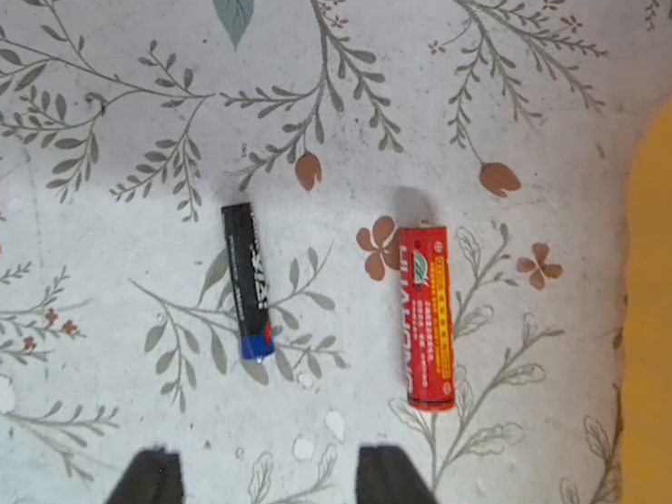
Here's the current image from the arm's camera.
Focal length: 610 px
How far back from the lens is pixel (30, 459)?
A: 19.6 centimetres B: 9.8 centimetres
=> A
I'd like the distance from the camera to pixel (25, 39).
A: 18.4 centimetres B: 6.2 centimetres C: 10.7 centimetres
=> A
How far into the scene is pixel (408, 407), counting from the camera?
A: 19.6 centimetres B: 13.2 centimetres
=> A
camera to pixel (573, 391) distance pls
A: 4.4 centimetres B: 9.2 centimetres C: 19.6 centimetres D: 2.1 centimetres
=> C
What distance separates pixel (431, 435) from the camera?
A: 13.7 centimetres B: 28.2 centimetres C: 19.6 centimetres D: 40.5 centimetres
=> C
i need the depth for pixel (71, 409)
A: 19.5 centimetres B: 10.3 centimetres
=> A
